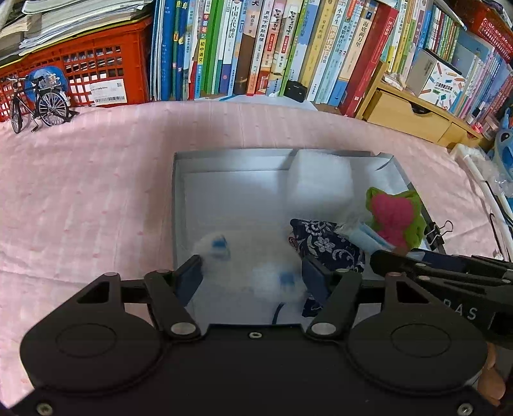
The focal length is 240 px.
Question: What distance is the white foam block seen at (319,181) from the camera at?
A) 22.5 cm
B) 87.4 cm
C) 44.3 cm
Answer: A

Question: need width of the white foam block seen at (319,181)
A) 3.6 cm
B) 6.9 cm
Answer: B

